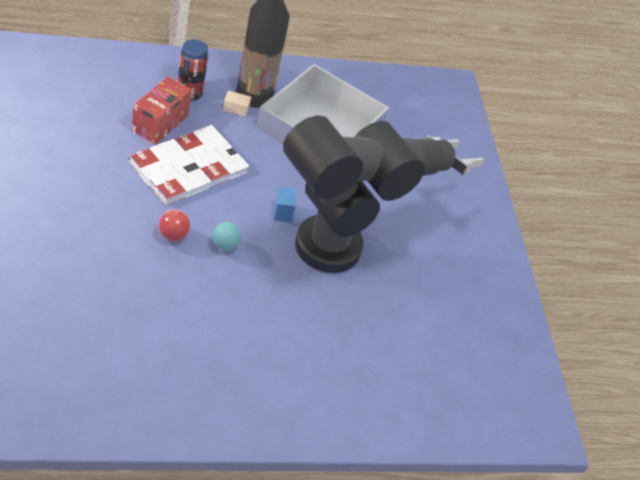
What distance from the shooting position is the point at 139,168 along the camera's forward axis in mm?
2315

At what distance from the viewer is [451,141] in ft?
7.54

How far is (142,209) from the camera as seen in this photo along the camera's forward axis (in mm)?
2259

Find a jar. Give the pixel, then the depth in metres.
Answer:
(193, 66), 2.424 metres

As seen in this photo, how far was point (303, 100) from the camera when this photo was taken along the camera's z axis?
257.4 cm

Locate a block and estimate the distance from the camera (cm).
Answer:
(285, 204), 227.3 cm

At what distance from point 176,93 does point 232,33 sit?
1843 millimetres

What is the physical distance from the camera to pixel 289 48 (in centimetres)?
418.1

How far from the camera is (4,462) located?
1835mm

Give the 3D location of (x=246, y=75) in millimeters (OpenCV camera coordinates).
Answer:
(-164, -368, 2473)

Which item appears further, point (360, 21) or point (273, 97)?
point (360, 21)

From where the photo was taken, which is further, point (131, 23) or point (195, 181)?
point (131, 23)

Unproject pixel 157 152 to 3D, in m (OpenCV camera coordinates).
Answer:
(-0.345, -0.186, 2.349)

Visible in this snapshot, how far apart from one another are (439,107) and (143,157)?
0.75 meters

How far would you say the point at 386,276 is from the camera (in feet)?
7.42

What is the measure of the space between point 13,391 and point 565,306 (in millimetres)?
2106

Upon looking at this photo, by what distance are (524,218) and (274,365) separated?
1932 mm

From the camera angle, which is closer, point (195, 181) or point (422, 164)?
point (422, 164)

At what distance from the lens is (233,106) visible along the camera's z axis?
8.171ft
